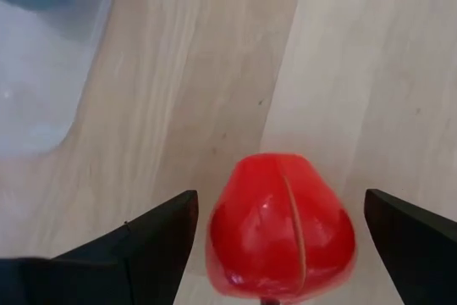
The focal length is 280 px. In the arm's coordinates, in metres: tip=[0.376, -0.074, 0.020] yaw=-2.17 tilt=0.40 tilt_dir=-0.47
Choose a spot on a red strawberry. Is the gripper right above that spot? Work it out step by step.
Red strawberry: at (280, 228)
Spot straight below the gripper: (281, 200)
Error right in the image ≈ -0.002 m
Error up in the image ≈ -0.005 m
Image right, in the arm's axes = (cos(yaw), sin(yaw)) = (cos(-2.17), sin(-2.17)) = (-0.564, -0.826)
Image up, in the arm's axes = (-sin(yaw), cos(yaw)) = (0.826, -0.564)
Move = error right * image right + error up * image up = -0.002 * (-0.564, -0.826) + (-0.005) * (0.826, -0.564) = (-0.003, 0.004) m
New position = tip + move = (0.376, -0.074) + (-0.003, 0.004) = (0.373, -0.070) m
Length of the move = sqrt((-0.003)^2 + 0.004^2) = 0.005 m
Lined up (within 0.02 m)? 0.005 < 0.02, so yes
